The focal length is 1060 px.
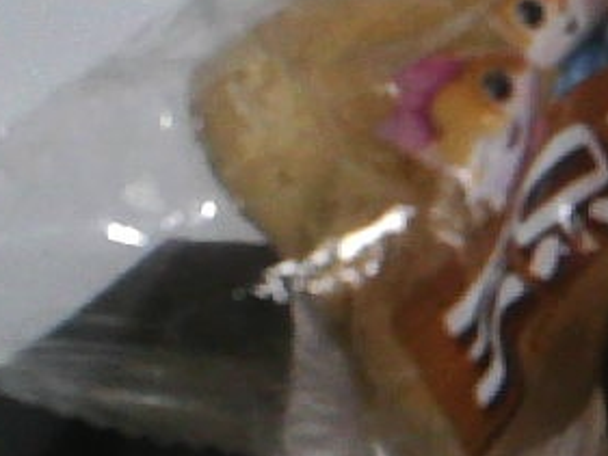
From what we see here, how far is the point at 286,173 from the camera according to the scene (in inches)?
4.26

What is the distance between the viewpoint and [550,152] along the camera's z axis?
0.10 m

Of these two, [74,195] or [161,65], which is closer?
[74,195]

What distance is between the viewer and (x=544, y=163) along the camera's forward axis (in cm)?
10.5

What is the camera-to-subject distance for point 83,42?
0.36 meters

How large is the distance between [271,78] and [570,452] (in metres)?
0.05

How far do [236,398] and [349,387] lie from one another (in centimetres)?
1.4

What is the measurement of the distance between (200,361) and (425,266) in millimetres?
22

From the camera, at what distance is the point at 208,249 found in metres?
0.11

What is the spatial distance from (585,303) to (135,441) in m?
0.05

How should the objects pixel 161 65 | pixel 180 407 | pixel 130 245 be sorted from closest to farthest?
pixel 180 407
pixel 130 245
pixel 161 65

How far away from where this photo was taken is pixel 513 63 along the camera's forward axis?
105 millimetres

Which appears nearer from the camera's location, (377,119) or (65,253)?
(377,119)

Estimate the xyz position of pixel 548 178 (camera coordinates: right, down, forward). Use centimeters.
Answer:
(2.4, -0.5, 10.5)

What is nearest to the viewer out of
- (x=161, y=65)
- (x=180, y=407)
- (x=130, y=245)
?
(x=180, y=407)

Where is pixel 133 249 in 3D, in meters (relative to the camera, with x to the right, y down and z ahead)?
(-0.043, 0.005, 0.281)

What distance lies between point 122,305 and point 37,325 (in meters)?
0.18

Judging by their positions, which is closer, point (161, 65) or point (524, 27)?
point (524, 27)

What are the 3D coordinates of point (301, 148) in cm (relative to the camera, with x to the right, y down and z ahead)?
(0.0, -0.8, 10.9)

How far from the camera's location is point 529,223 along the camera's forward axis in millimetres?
104

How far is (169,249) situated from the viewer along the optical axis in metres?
0.12

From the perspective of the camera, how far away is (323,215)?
0.10m

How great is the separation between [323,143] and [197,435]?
0.101 ft
